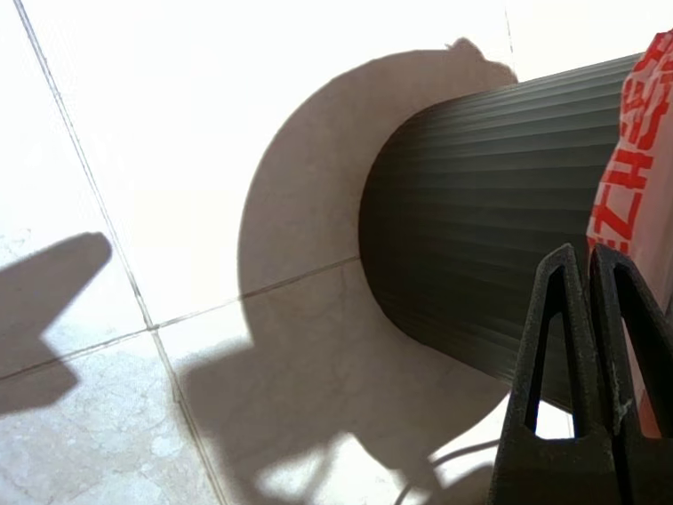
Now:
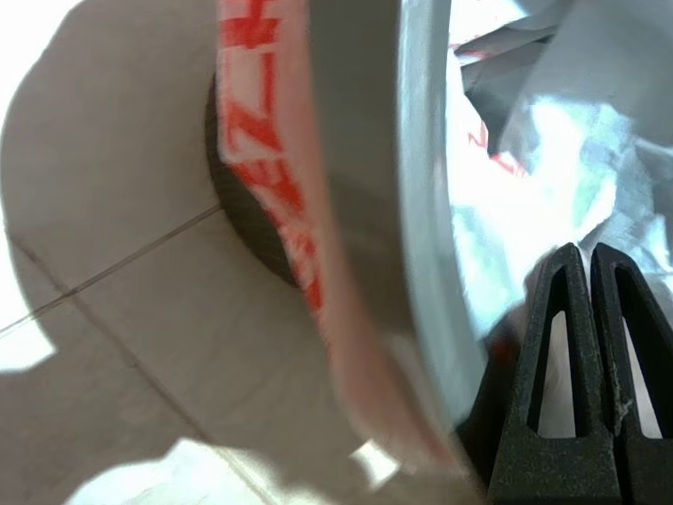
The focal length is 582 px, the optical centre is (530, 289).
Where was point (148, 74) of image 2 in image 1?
[271, 167]
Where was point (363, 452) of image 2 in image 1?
out of view
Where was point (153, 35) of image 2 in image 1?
[285, 139]
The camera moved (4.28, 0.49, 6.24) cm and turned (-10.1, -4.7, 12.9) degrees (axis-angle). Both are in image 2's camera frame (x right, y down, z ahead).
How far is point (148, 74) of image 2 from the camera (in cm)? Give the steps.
Same point in image 1: (271, 167)
Lens distortion: small
With the camera's turn undone = (271, 167) rotated by (10.1, 4.7, -12.9) degrees = (284, 120)
Disparity in x = 284 - 148 = 136 px
Pixels from centre = 284 - 530 = -246 px
Depth = (focal length × move right - pixels from centre × move ahead) / disparity = (582 × 4.28 - (-246) × 6.24) / 136 = (2490.96 - (-1535.04)) / 136 = 4026 / 136 = 29.6 cm
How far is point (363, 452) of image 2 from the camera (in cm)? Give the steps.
Same point in image 1: out of view, so can't triangulate
Estimated depth ≈ 39.4 cm
